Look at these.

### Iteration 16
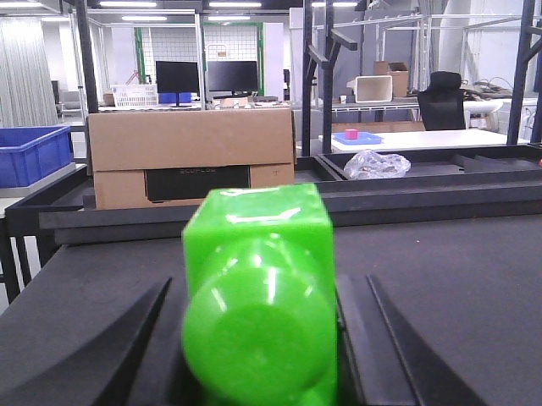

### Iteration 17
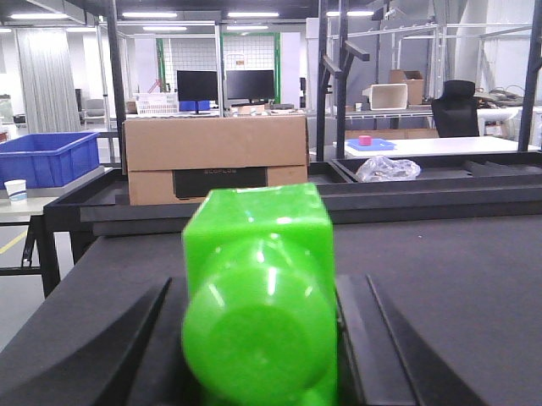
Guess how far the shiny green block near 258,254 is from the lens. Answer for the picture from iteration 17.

0.084 m

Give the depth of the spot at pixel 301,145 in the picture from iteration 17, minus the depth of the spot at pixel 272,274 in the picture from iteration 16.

0.975 m

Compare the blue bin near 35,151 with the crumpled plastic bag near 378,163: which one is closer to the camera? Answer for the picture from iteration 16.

The blue bin

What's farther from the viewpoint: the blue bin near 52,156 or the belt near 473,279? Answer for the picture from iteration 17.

The blue bin

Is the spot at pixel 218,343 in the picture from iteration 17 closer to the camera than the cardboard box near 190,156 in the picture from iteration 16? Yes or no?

Yes

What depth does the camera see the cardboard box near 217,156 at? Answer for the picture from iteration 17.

1.043 m

